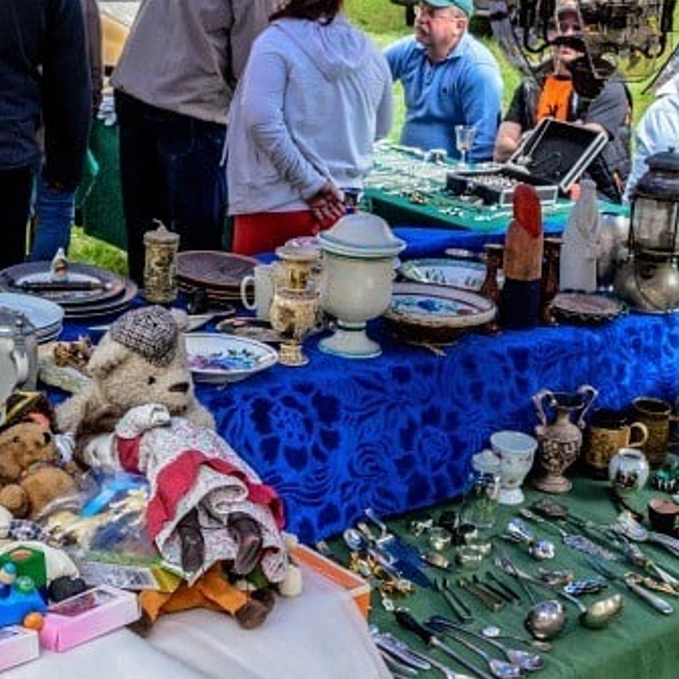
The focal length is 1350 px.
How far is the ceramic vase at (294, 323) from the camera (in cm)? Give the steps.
Endpoints: (296, 290), (287, 365)
True size: about 15.6 cm
Size in pixels = sqrt((296 - 287)^2 + (365 - 290)^2) = 76 px
Distance = focal length * true size / size in pixels = 1350 * 15.6 / 76 = 277.1 cm
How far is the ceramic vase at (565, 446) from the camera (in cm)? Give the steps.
Endpoints: (563, 392), (562, 493)
True size: about 23.5 cm
Size in pixels = sqrt((563 - 562)^2 + (493 - 392)^2) = 101 px
Distance = focal length * true size / size in pixels = 1350 * 23.5 / 101 = 314.1 cm
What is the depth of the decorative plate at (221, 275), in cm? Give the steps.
Endpoints: (175, 258), (252, 273)
True size: about 18.2 cm
Size in pixels = sqrt((252 - 175)^2 + (273 - 258)^2) = 78 px
Distance = focal length * true size / size in pixels = 1350 * 18.2 / 78 = 315.0 cm
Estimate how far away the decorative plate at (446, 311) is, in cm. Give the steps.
Endpoints: (389, 307), (493, 327)
True size: about 23.3 cm
Size in pixels = sqrt((493 - 389)^2 + (327 - 307)^2) = 106 px
Distance = focal length * true size / size in pixels = 1350 * 23.3 / 106 = 296.7 cm
